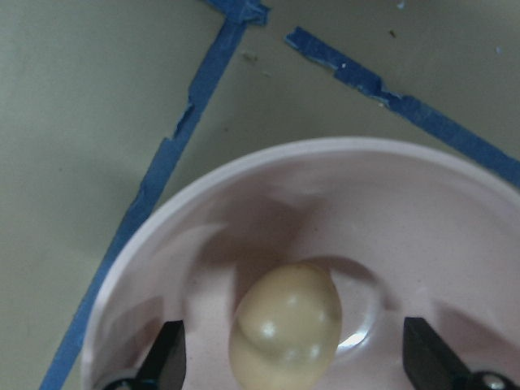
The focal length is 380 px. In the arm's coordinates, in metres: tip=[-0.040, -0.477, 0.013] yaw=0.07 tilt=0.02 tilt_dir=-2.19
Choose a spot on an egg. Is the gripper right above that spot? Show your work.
Egg: at (286, 329)
Going straight down, the gripper lands at: (291, 331)
Offset right in the image ≈ -0.002 m
Offset up in the image ≈ 0.010 m
Image right, in the arm's axes = (cos(yaw), sin(yaw)) = (cos(0.07), sin(0.07)) = (0.998, 0.070)
Image up, in the arm's axes = (-sin(yaw), cos(yaw)) = (-0.070, 0.998)
Move = offset right × image right + offset up × image up = -0.002 × (0.998, 0.070) + 0.010 × (-0.070, 0.998) = (-0.003, 0.010) m
Target = tip + move = (-0.040, -0.477) + (-0.003, 0.010) = (-0.043, -0.467) m
Length of the move = √((-0.003)² + 0.010²) = 0.010 m
Lined up (within 0.02 m)? 0.010 < 0.02, so yes
